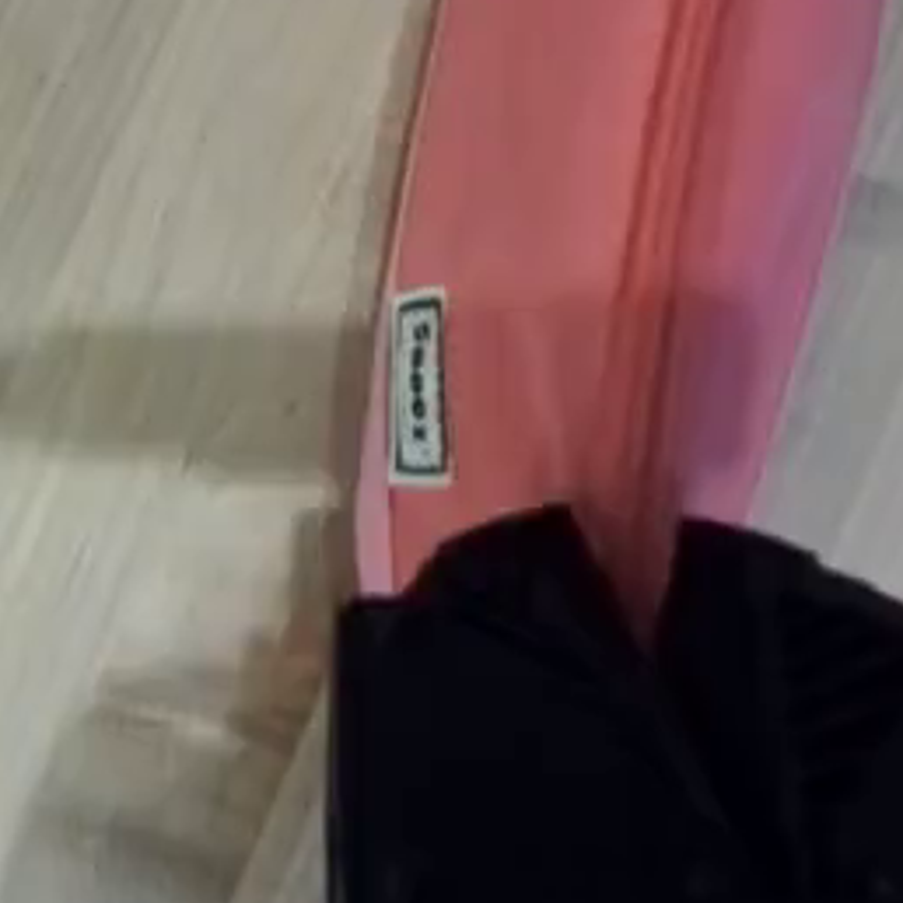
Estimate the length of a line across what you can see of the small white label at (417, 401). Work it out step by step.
Real span ≈ 3.3 cm
Edge pixels: (415, 292), (419, 488)
Span in pixels = √((419 - 415)² + (488 - 292)²) = 196 px
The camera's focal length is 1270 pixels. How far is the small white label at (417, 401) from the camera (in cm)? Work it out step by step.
Distance from the camera = focal length × real span / span in pixels = 1270 × 3.3 / 196 = 21.4 cm
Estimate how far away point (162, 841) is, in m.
0.279
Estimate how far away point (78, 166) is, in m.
0.284
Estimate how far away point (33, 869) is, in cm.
27.8
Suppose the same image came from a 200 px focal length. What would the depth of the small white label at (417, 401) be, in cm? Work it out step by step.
Distance from the camera = focal length × real span / span in pixels = 200 × 3.3 / 196 = 3.4 cm
